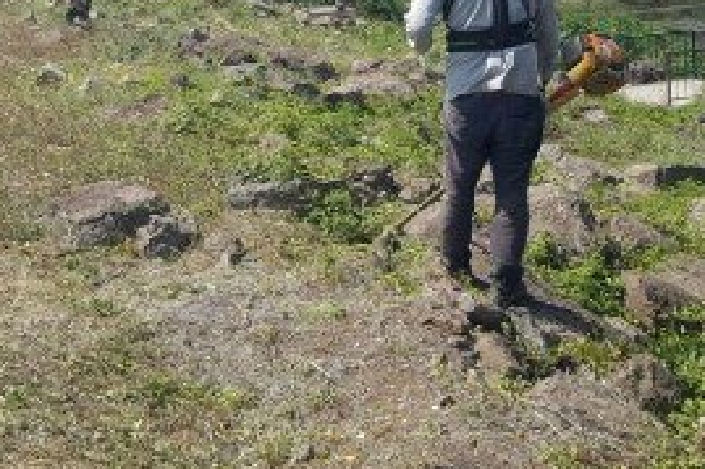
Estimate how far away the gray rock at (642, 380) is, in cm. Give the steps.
Endpoints: (624, 360), (675, 407)
True size ≈ 29.7 cm
Size in pixels = √((675 - 624)² + (407 - 360)²) = 69 px
Focal length ≈ 1320 px
Distance from the camera = focal length × true size / size in pixels = 1320 × 29.7 / 69 = 568.2 cm
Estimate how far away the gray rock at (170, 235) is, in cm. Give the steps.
Endpoints: (135, 235), (198, 235)
True size ≈ 36.5 cm
Size in pixels = 198 - 135 = 63 px
Distance from the camera = focal length × true size / size in pixels = 1320 × 36.5 / 63 = 764.8 cm
